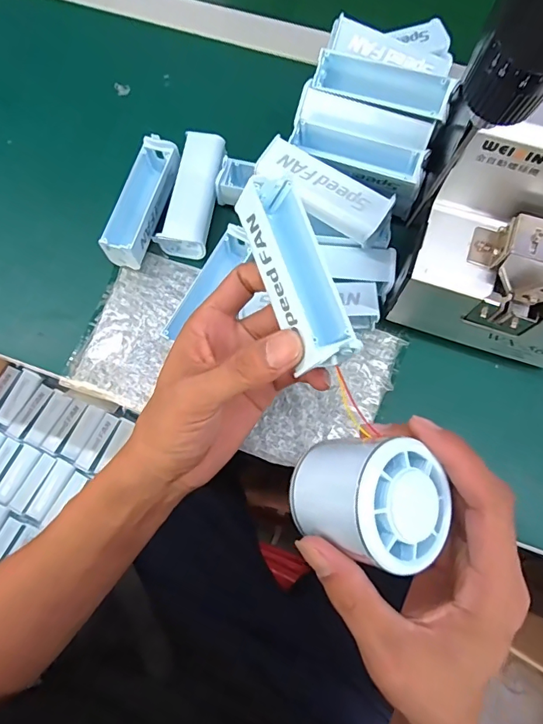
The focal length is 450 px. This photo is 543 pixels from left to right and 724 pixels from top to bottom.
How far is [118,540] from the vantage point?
28.9cm

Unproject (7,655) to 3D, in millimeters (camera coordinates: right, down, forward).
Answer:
(-174, 194, 298)

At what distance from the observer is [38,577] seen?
0.981 ft

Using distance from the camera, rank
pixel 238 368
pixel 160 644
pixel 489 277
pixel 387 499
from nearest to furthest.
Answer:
pixel 387 499 < pixel 238 368 < pixel 489 277 < pixel 160 644

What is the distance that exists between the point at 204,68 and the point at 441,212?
46.0 centimetres

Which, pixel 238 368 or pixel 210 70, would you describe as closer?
pixel 238 368

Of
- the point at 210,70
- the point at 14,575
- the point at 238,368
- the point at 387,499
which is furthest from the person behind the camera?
the point at 210,70

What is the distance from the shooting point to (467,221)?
11.03 inches

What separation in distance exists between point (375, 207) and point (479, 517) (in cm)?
20.9

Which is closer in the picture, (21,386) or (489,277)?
(489,277)

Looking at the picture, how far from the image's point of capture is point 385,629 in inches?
7.91

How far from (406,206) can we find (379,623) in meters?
0.269

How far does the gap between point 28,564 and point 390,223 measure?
350mm

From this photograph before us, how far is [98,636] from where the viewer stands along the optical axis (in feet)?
1.307

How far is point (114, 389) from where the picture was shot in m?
0.338

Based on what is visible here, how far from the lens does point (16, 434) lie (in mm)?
772

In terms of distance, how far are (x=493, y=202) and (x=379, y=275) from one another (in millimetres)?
86

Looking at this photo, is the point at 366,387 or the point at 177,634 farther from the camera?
the point at 177,634

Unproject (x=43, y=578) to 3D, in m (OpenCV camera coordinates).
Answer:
(-0.151, 0.143, 0.298)

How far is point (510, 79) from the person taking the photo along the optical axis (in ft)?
0.562

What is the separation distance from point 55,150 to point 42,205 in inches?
3.46

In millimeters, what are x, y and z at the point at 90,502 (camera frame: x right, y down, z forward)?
(-115, 89, 286)

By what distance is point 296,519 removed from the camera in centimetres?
22.3
